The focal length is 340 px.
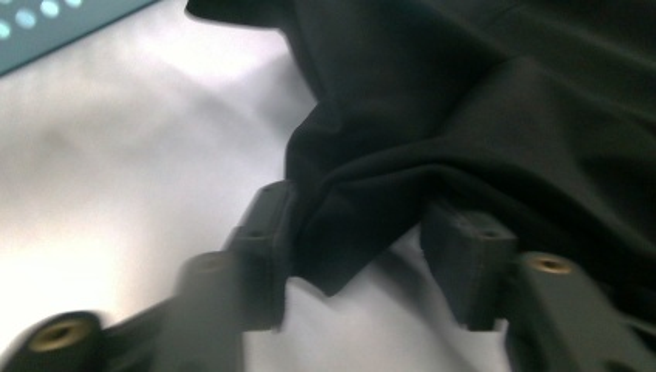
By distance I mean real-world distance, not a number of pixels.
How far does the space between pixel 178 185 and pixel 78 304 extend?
0.06 meters

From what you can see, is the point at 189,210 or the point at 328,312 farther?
the point at 189,210

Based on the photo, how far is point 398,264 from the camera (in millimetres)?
119

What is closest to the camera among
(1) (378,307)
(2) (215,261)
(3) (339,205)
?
(2) (215,261)

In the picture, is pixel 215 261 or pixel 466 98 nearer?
pixel 215 261

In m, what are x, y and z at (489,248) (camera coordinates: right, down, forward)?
(0.032, 0.012, 0.066)

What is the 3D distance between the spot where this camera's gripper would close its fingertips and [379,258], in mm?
24

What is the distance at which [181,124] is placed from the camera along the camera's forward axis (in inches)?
6.81

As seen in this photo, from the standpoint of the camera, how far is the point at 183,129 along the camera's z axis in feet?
0.56

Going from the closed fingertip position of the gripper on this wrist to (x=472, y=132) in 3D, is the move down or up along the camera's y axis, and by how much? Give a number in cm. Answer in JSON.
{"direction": "up", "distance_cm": 2.0}

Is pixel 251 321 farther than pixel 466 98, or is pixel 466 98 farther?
pixel 466 98

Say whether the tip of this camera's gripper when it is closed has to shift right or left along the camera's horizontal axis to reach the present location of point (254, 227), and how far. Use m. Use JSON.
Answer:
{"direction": "left", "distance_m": 0.025}

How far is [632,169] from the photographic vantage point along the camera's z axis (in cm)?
8.8

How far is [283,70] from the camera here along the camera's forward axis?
185 millimetres

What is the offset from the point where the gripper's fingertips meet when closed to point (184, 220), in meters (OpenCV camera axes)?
(-0.069, 0.008, 0.029)

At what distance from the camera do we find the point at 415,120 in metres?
0.10

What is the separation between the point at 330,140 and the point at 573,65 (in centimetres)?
12.7

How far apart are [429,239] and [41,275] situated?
0.504 feet

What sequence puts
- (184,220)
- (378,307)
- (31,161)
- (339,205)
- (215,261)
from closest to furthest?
(215,261) < (339,205) < (378,307) < (184,220) < (31,161)

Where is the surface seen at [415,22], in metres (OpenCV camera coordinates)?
(0.027, -0.050, 0.102)

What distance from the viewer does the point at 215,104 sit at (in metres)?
0.18

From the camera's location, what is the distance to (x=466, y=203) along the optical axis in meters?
0.08

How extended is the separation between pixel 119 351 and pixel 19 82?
0.798ft

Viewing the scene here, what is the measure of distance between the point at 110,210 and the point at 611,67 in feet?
0.76

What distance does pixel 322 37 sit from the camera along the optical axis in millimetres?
114

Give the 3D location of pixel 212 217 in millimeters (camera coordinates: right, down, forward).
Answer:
(-48, 13, 140)

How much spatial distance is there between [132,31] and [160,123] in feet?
0.33
